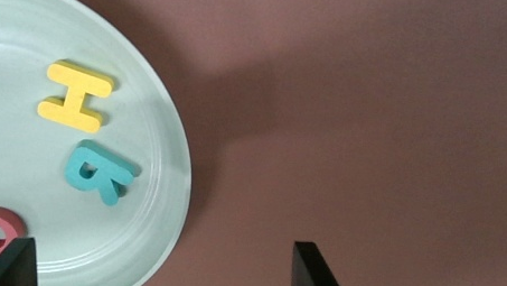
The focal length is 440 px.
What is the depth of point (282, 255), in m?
0.260
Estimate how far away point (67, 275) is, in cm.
25.7
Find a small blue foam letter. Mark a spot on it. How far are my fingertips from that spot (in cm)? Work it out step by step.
Where the fingertips would meet: pixel (165, 263), depth ~ 16.4 cm
Small blue foam letter: pixel (93, 167), depth ~ 23.4 cm
Forward = object depth - fingertip depth = 23.4 - 16.4 = 7.0 cm
Right of the fingertips ~ -4.3 cm
Down from the fingertips ~ -2.5 cm
Distance = sqrt(forward**2 + right**2 + down**2) = sqrt(7.0**2 + (-4.3)**2 + (-2.5)**2) = 8.6 cm
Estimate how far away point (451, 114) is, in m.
0.223
